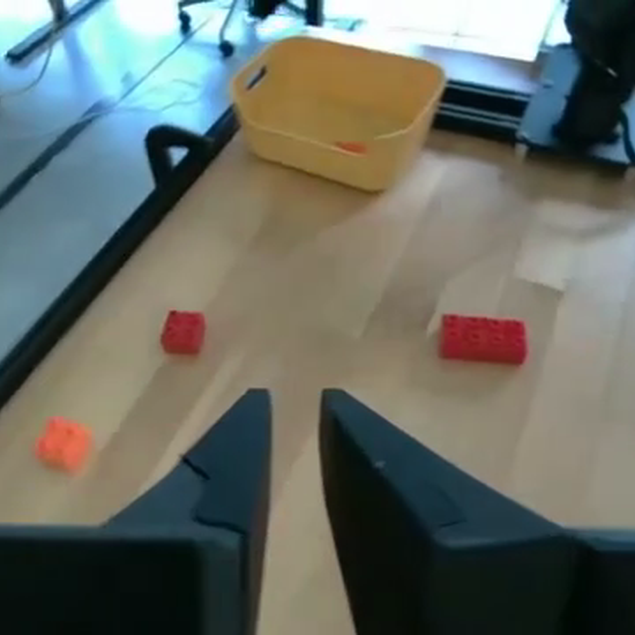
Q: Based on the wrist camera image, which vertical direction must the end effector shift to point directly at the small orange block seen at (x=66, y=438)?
down
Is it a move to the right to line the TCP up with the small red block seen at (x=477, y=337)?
yes
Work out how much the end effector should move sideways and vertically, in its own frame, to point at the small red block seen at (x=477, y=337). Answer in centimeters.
right 18.1 cm / down 11.2 cm
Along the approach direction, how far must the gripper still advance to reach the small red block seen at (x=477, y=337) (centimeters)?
33.1 cm
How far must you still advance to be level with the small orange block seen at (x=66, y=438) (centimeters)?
28.4 cm
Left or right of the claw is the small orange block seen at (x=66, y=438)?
left
